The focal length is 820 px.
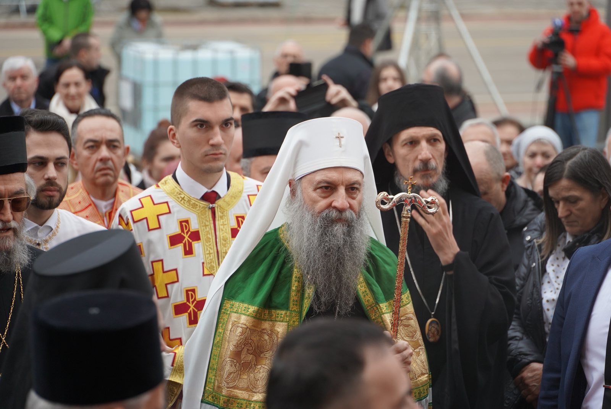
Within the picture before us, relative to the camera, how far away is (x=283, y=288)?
3658 mm

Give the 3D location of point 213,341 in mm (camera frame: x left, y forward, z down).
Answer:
(402, 3584, 596)

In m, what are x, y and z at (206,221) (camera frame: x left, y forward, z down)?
(0.52, 4.34, 0.09)

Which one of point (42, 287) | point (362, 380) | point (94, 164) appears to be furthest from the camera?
point (94, 164)

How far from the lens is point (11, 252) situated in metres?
3.41

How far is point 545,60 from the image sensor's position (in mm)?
8516

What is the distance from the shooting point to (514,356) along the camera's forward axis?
14.7 feet

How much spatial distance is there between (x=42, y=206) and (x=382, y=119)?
1.88 m

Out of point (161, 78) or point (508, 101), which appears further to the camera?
point (508, 101)

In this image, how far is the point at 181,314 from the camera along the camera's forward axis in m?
4.14

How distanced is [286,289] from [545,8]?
839 inches

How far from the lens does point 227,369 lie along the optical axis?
3512 mm

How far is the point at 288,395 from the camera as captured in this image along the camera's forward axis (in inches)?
75.7

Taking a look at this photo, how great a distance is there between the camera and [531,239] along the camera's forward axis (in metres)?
4.81

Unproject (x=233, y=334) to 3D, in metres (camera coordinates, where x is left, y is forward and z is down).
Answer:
(0.31, 3.53, 0.56)

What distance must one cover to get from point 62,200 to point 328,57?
14178 millimetres

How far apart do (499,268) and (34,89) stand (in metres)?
5.64

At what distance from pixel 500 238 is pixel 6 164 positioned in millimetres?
2458

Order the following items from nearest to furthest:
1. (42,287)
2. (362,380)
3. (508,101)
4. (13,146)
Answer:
(362,380) < (42,287) < (13,146) < (508,101)

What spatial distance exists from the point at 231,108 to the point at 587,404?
2.35 metres

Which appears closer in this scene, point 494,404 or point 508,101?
point 494,404

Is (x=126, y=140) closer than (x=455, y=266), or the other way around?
(x=455, y=266)

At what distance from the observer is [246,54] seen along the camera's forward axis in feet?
36.2
